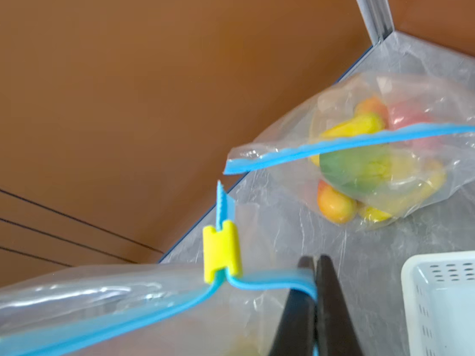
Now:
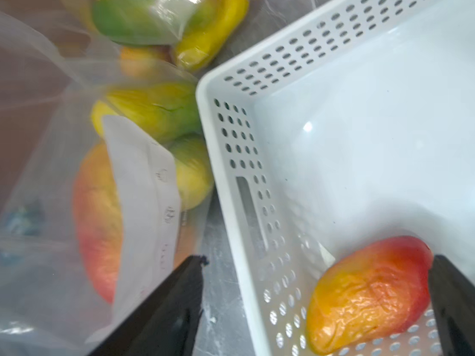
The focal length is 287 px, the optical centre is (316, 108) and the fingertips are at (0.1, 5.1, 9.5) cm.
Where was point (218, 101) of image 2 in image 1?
[415, 286]
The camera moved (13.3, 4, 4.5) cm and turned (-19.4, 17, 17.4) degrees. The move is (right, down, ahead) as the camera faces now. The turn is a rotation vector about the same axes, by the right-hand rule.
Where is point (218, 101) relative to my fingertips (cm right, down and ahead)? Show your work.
Same point in image 1: (415, 286)
Lens distortion: small
Corrected for the turn = (415, 286) rotated by (19.4, -17, -17.4) degrees = (347, 147)
Shift in x = 347 − 218 = 129 px
Pixels from centre = 347 − 316 = 31 px
Depth = (focal length × move right − pixels from centre × move ahead) ÷ shift = (287 × 13.3 − 31 × 4.5) ÷ 129 = (3817.1 − 139.5) ÷ 129 = 3677.6 ÷ 129 = 28.5 cm
Right of the camera = (x − centre x) × depth ÷ focal length = (218 − 316) × 28.5 ÷ 287 = -9.7 cm
Down from the camera = (y − centre y) × depth ÷ focal length = (101 − 108) × 28.5 ÷ 287 = -0.7 cm
Offset = (right, down, depth) − fingertips = (-9.7, -0.7, 28.5) − (0.1, 5.1, 9.5) = (-9.8, -5.8, 19.0) cm
Between the fingers? no
